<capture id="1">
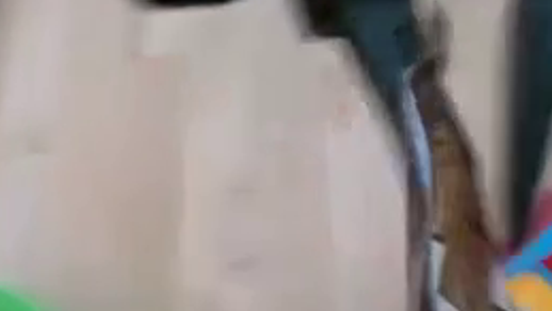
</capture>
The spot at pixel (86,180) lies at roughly 46 cm from the camera.
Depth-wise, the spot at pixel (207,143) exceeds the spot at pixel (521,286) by 15 cm.
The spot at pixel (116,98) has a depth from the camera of 49 cm.
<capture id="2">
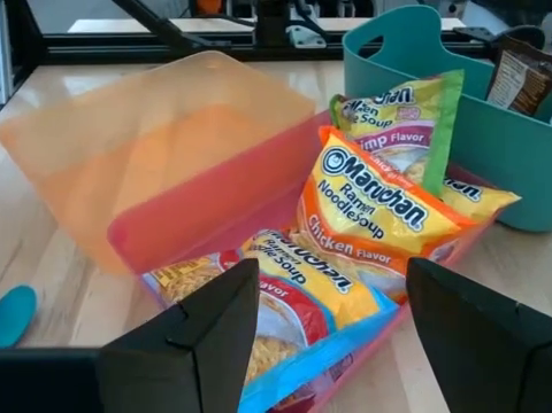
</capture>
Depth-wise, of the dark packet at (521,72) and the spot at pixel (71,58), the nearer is the dark packet at (521,72).
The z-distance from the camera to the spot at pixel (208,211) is 32 cm.
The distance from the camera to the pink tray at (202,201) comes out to 31 cm.
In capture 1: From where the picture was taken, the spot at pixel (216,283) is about 41 cm away.
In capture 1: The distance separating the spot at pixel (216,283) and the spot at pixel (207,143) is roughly 10 cm.
